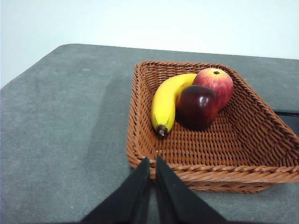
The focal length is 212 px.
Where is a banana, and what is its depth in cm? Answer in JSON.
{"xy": [165, 100], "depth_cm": 32.5}
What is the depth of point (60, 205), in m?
0.222
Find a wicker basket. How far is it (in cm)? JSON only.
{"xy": [262, 135], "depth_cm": 28.1}
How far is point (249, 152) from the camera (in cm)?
29.0
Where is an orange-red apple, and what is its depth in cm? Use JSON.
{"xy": [216, 84], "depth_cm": 33.9}
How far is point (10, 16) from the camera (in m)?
0.646
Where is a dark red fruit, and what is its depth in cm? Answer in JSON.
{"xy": [197, 106], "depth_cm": 30.4}
